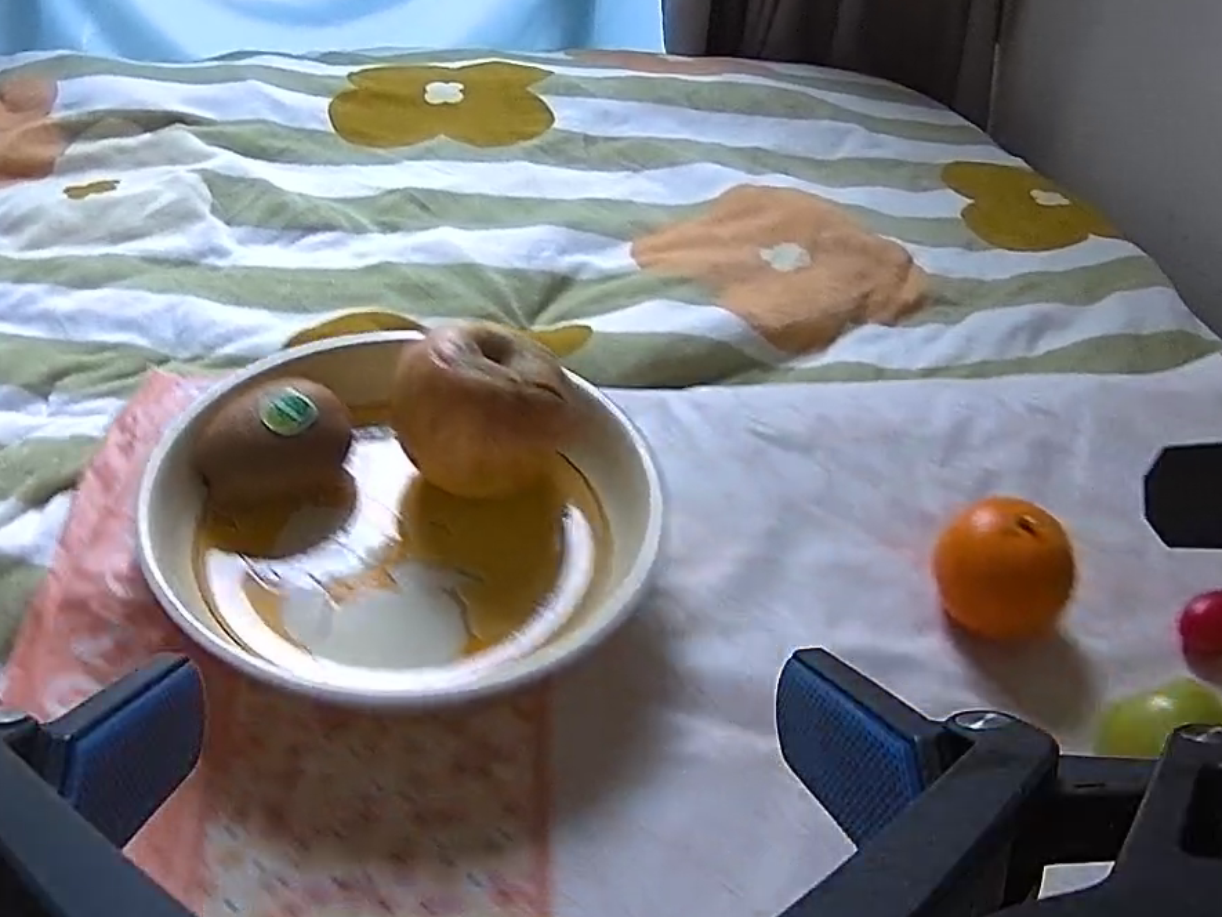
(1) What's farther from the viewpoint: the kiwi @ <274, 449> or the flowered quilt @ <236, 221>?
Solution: flowered quilt
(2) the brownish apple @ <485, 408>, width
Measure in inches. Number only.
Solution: 2.7
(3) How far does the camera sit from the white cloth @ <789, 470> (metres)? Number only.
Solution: 0.449
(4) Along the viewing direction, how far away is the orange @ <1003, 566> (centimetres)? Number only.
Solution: 35.3
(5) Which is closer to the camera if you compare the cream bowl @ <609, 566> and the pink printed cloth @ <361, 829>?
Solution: pink printed cloth
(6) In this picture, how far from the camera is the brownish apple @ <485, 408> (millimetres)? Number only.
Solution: 383
